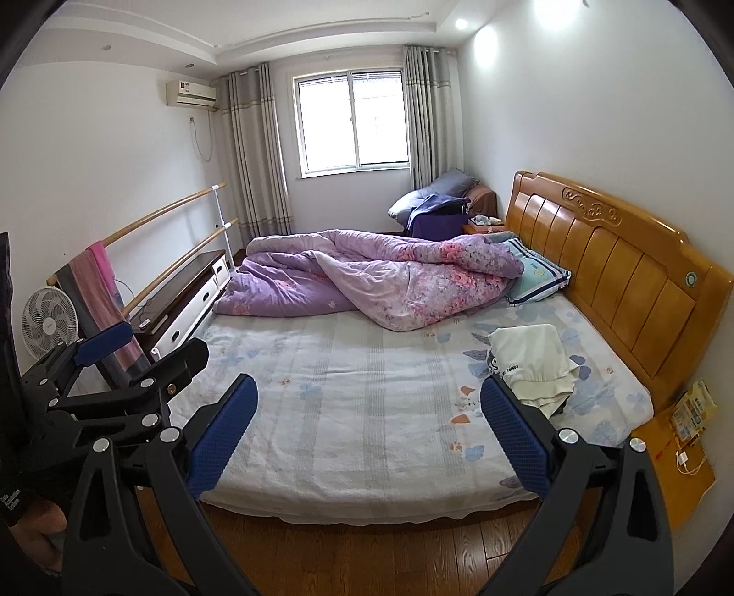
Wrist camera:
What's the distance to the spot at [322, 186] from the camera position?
11 ft
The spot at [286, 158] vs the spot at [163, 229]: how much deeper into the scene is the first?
4 ft
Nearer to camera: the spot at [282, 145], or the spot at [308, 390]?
The spot at [308, 390]
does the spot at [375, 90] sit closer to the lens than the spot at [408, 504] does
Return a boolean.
False
